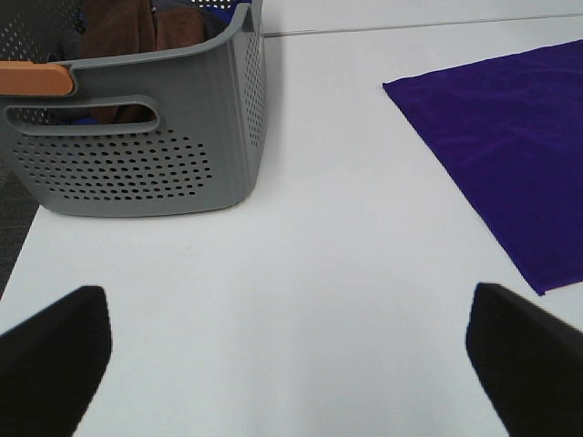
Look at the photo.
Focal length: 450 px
Estimate depth: the spot at [434, 299]. (in centimeters)

Somewhere near 39.2 cm.

So how far away from us is the spot at [373, 104] in this picture, in centimeters?

About 57.5 cm from the camera.

I need the depth offset of the spot at [266, 35] relative to the spot at [150, 72], please. (in centimeters)

Just about 37.2 cm.

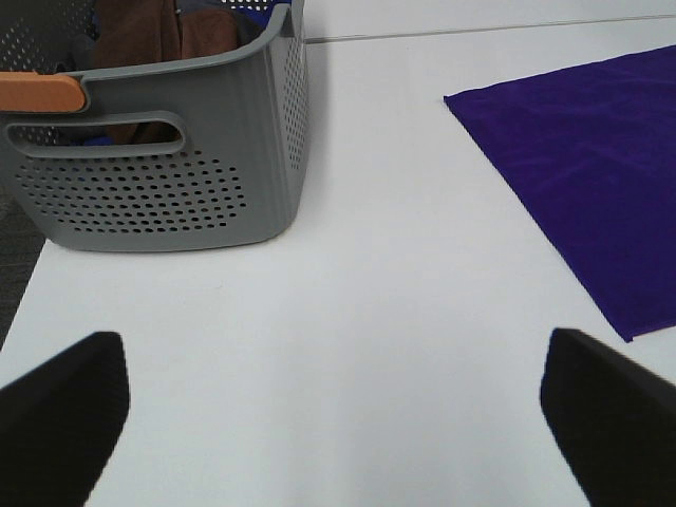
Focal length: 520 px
Estimate depth: the spot at [185, 119]. (in centimeters)

Somewhere near 35.0 cm.

So how far away from us is the spot at [511, 278] in this picture, in centimeters?

About 43.2 cm from the camera.

I need the depth offset of the spot at [489, 150] relative to the spot at [415, 270], please. (in centimeters)

Just about 9.4 cm.

